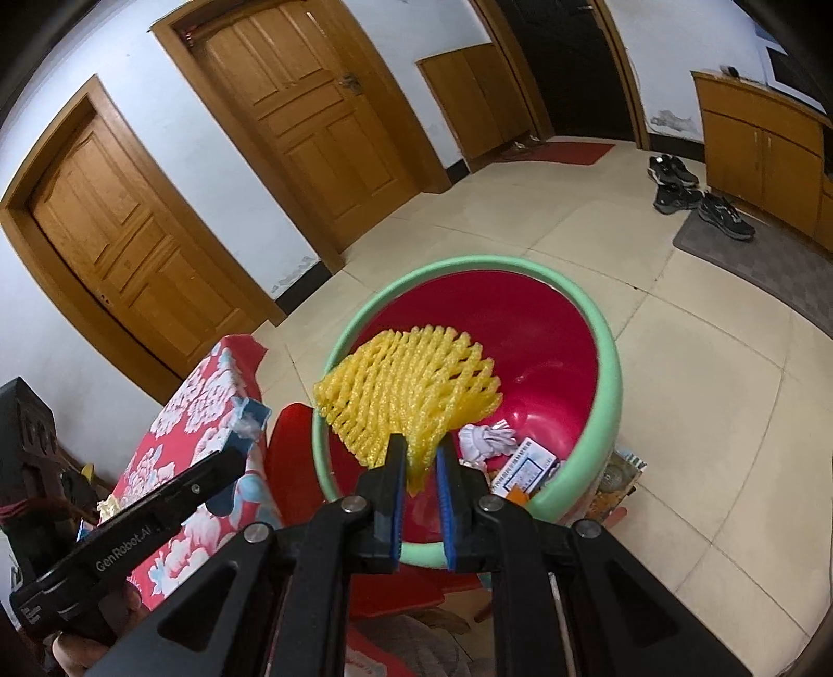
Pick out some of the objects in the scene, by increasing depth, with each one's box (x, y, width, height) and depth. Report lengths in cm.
red plastic stool: [264, 403, 217, 216], 30.8 cm
red floral tablecloth: [113, 335, 169, 274], 32.4 cm
white crumpled tissue: [458, 421, 60, 51], 39.9 cm
red doormat: [498, 141, 117, 25], 152.1 cm

